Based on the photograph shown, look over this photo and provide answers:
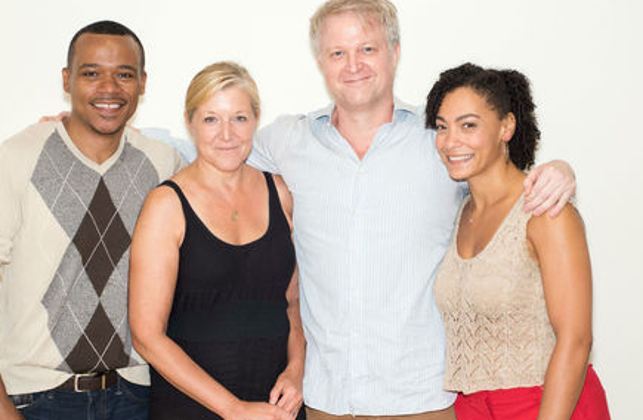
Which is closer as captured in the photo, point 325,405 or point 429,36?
point 325,405

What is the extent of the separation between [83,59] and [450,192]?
122 cm

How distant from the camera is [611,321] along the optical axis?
301 cm

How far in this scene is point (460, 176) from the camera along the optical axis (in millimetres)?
1982

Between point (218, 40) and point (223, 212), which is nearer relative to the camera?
point (223, 212)

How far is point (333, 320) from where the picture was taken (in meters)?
2.10

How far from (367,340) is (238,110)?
0.80 m

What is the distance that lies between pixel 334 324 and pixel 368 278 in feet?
0.59

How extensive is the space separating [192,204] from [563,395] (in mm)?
1148

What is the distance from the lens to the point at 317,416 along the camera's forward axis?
2142 mm

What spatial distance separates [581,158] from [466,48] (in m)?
0.70

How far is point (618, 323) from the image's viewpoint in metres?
3.00

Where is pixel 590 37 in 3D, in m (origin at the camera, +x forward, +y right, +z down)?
(2.94, 1.16, -0.74)

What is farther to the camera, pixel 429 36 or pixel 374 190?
pixel 429 36

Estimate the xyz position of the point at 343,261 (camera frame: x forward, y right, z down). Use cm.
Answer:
(208, 7, 16)

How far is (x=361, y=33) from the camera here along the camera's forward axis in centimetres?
215

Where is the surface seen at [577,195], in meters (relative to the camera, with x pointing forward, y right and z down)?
(2.97, 1.12, -0.06)

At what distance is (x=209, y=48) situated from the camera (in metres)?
2.88

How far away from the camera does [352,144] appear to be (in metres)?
2.22

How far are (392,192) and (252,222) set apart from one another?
1.46 ft

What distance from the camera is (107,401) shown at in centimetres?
199
